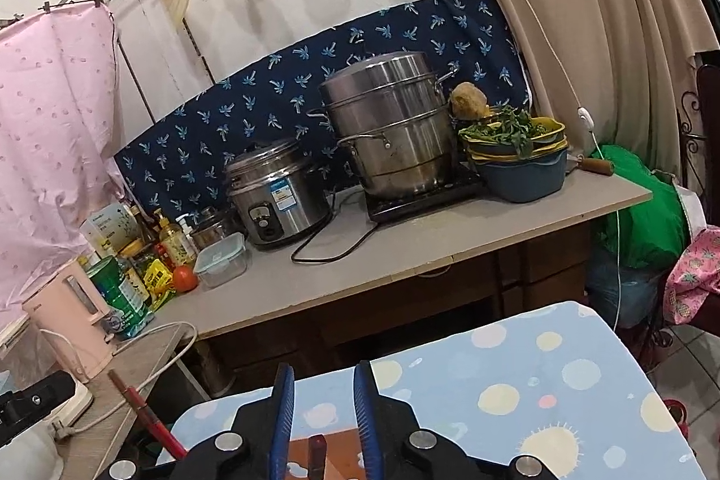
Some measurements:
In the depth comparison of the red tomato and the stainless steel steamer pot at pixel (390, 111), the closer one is the stainless steel steamer pot.
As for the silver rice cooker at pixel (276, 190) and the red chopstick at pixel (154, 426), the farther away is the silver rice cooker.
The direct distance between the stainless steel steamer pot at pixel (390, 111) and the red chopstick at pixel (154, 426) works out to 27.4 in.
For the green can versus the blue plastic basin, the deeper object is the green can.
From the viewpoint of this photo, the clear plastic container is 33.7 in away.
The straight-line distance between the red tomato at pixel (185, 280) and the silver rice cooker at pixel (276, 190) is 14.1 in.
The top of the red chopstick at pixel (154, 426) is 8.2 in above the table.
